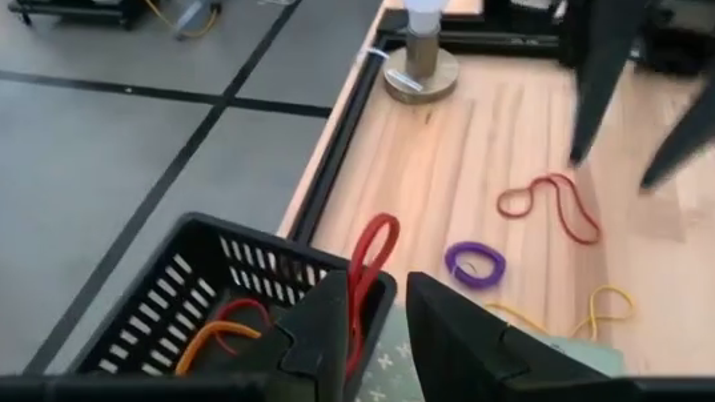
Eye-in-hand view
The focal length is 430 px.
Question: Tell me how far it is between the spot at pixel column 71, row 265 and the spot at pixel column 607, row 151. Answer in meters. Round it.
Answer: about 1.7 metres

Question: Find the depth of the spot at pixel column 96, row 256. Answer in meters. Round it.
Answer: about 1.5 metres

Question: Tell me if the spot at pixel column 607, row 151 is farther away than the spot at pixel column 45, row 208. Answer yes or no.
Answer: no

Question: Could you tell me how far apart the spot at pixel column 296, row 141 and the spot at pixel column 377, row 381 really are? Answer in meters. Round it.
Answer: about 1.7 metres

Question: Need to know the nearer one: the spot at pixel column 71, row 265 or the spot at pixel column 469, row 349.
Answer: the spot at pixel column 469, row 349

Question: How much distance lies between the spot at pixel column 45, row 208 and the spot at pixel column 96, row 256, point to point? Answer in meters. Round it.
Answer: about 0.4 metres

